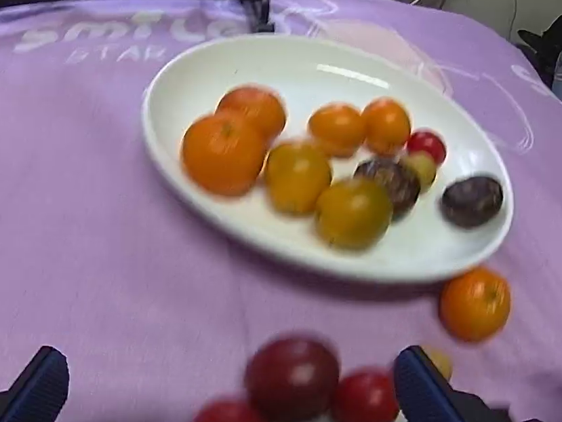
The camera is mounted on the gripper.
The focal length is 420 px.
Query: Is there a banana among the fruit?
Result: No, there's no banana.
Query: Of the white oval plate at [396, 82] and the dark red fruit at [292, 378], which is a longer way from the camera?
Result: The white oval plate
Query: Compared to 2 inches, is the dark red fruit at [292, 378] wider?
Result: Nope
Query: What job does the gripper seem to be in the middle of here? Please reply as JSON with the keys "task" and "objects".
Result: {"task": "apparently picking up or sorting fruit", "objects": ["fruit", "plate"]}
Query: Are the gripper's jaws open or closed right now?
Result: The gripper's jaws are open.
